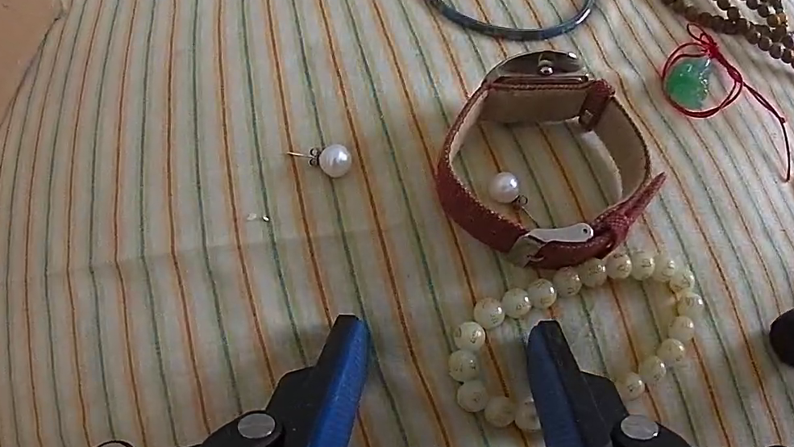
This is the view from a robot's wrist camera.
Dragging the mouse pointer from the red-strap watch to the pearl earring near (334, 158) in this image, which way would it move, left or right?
Left.
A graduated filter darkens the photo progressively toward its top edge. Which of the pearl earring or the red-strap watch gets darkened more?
The red-strap watch.
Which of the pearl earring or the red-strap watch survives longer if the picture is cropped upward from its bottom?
The red-strap watch.
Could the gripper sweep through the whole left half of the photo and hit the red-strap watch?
No.
